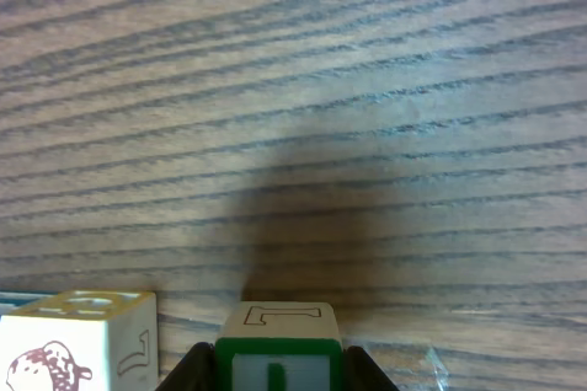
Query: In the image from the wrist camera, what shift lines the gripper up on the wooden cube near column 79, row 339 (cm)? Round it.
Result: left: 5 cm and up: 0 cm
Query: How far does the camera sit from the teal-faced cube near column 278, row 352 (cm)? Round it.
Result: roughly 8 cm
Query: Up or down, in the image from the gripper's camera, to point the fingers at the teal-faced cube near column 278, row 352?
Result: up
